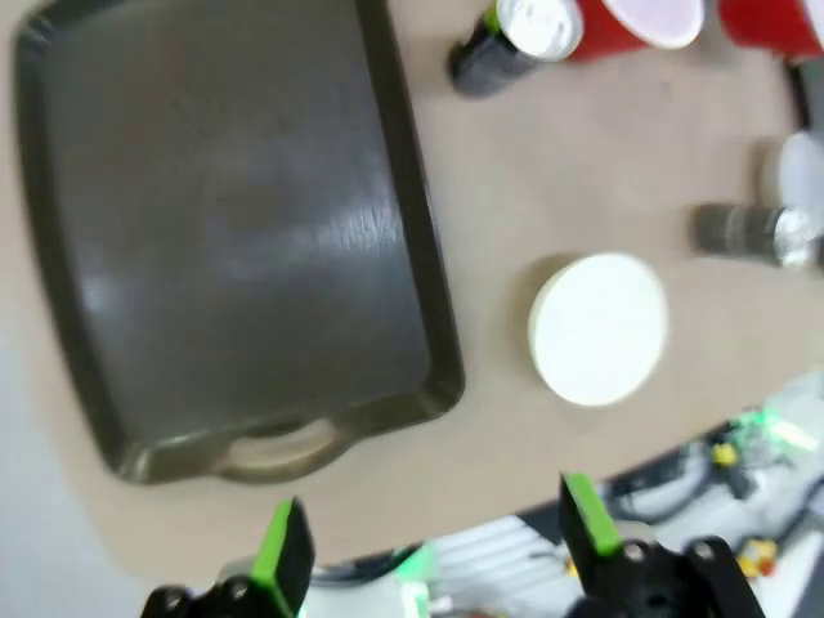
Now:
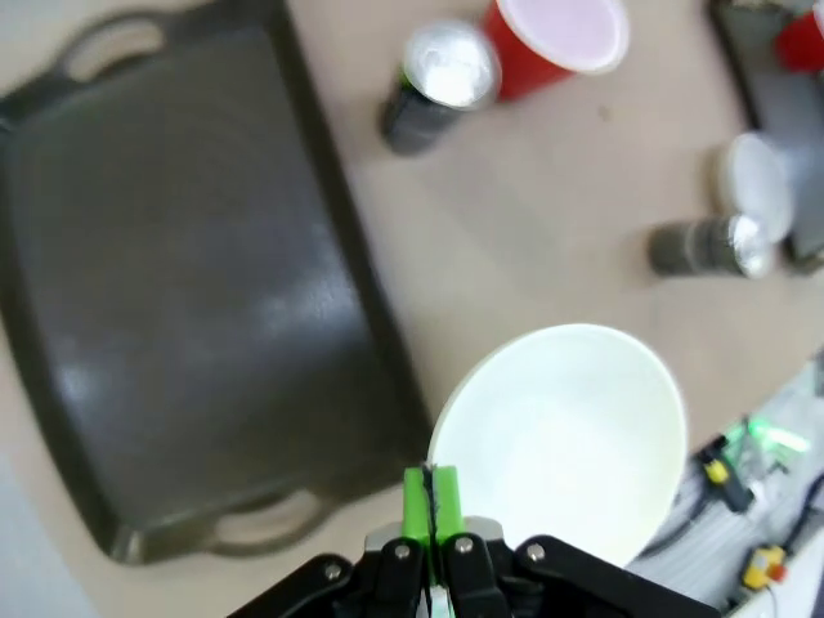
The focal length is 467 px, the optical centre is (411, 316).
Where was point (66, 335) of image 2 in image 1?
[95, 242]
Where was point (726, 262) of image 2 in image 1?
[764, 251]
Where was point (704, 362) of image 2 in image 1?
[726, 348]
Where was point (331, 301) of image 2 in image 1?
[375, 232]
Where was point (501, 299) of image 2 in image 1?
[544, 252]
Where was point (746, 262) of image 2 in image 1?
[783, 254]
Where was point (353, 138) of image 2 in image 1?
[417, 71]
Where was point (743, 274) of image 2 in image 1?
[779, 266]
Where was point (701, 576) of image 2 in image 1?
hidden
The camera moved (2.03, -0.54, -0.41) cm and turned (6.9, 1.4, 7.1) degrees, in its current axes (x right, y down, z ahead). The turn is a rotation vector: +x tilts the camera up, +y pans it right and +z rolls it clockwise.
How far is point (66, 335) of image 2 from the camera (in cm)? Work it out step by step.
Same point in image 1: (95, 242)
Lens distortion: too large to triangulate
Depth by eye ≈ 28.3 cm
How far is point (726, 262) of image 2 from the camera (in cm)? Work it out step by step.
Same point in image 1: (764, 251)
Lens distortion: too large to triangulate
Depth by eye ≈ 29.8 cm
